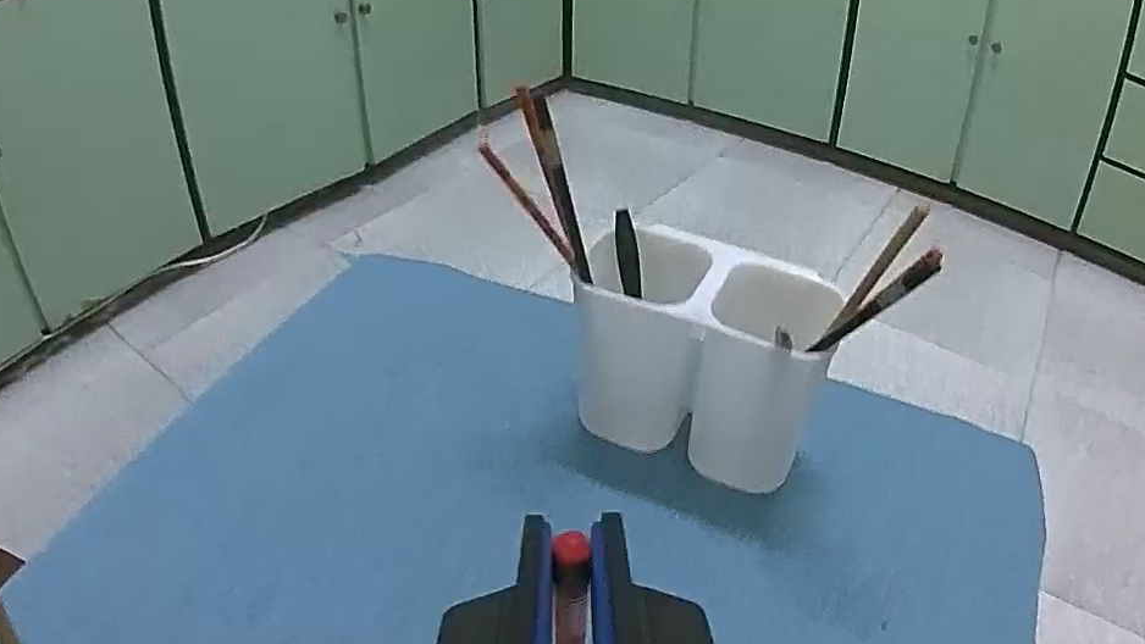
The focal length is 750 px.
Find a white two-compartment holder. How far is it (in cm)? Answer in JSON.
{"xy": [693, 347], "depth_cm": 40.2}
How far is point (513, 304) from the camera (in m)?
0.602
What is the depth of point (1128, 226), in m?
1.553
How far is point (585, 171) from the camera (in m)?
1.970
